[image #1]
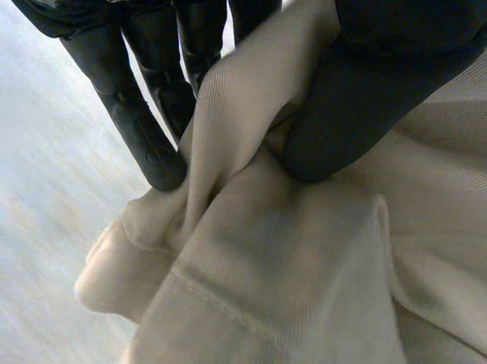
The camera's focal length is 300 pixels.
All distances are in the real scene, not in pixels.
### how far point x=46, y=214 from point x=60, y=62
Roughly 25.7 cm.

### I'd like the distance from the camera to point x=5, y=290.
I'd estimate 41.5 cm.

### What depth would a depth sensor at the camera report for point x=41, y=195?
About 45.2 cm from the camera.

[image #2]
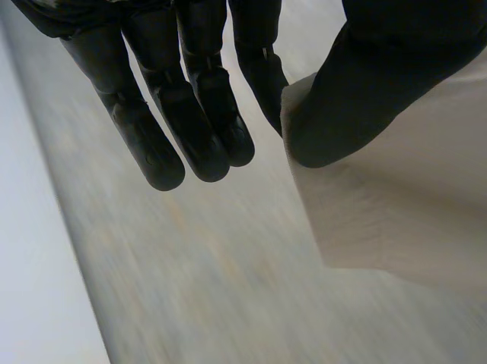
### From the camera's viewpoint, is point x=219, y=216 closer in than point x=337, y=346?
no

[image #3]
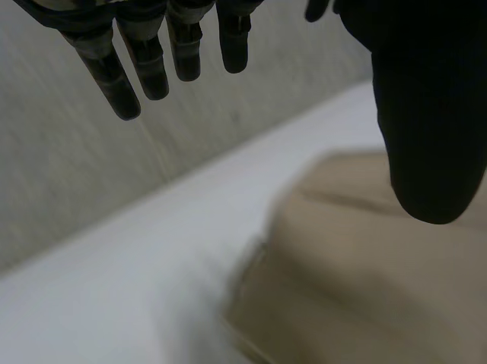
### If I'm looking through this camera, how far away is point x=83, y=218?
Close to 60.5 cm.

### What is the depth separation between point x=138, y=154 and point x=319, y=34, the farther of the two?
Just about 17.1 cm.

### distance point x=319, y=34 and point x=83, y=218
That's roughly 74.4 cm.

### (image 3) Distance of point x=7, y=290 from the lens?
Roughly 48.8 cm.

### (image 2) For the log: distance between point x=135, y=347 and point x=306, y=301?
Around 32.0 cm.

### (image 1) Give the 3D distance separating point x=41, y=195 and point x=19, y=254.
9.1 cm

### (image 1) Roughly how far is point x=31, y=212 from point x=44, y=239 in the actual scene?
About 4.6 cm apart.

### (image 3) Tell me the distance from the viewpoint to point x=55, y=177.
57.0 cm, roughly.

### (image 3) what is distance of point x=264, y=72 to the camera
74.6 cm, roughly.

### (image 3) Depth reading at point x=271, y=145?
68.5 cm from the camera.

